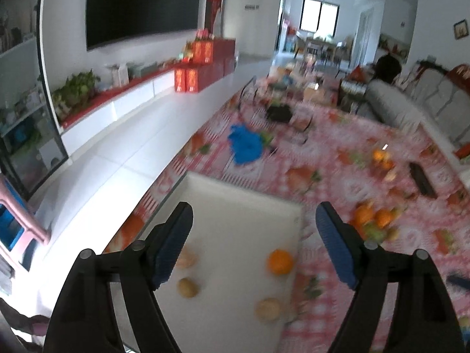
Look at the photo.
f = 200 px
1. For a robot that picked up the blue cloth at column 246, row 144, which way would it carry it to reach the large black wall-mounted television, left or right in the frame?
Left
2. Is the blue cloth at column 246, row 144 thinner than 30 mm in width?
No
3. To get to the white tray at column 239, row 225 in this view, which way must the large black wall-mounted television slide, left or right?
Right
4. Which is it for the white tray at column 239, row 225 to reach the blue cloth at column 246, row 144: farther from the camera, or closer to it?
Farther
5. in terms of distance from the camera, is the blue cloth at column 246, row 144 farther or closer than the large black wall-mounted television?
Closer
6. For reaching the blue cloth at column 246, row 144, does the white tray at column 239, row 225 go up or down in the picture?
Up
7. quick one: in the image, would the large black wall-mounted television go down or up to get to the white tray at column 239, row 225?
Down
